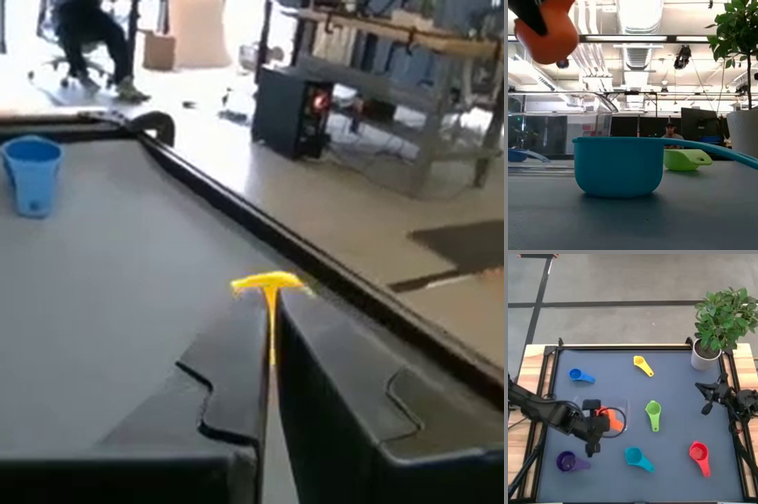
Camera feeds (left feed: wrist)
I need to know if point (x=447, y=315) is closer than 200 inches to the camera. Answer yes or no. yes
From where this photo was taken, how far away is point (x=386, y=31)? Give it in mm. 3266
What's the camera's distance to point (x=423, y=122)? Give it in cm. 348.1
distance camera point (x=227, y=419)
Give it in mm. 64
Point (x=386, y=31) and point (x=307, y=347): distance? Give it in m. 3.461
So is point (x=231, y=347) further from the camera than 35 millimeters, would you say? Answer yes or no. yes
